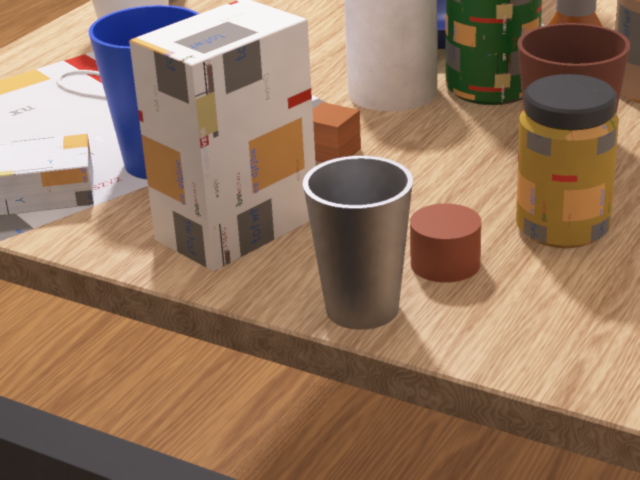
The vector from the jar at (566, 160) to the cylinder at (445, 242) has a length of 10cm.
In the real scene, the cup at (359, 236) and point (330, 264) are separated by 3cm, point to point.
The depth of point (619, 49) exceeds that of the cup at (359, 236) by 17cm.
